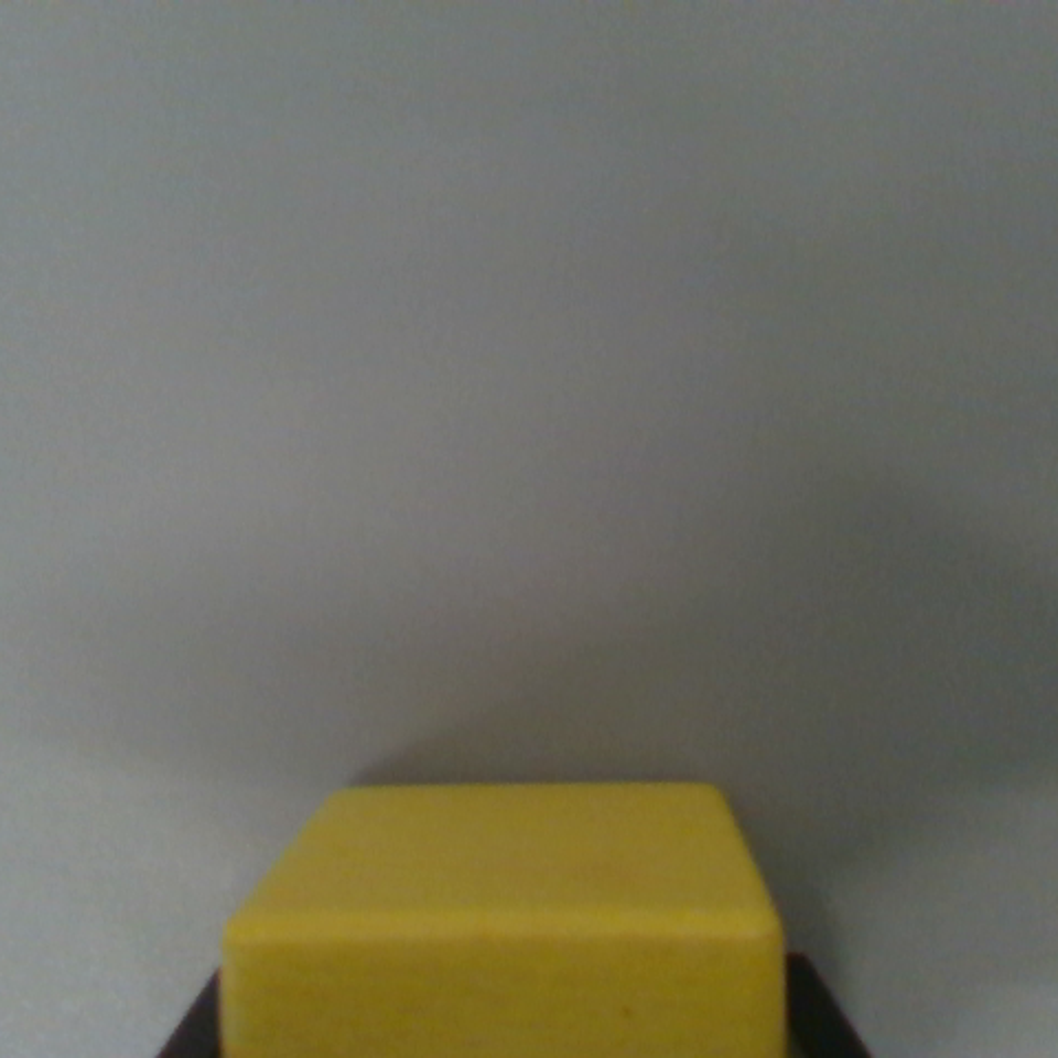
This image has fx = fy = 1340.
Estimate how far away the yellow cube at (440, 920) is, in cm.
10.3
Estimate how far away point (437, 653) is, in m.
0.150
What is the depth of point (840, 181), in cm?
14.4
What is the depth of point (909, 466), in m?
0.145
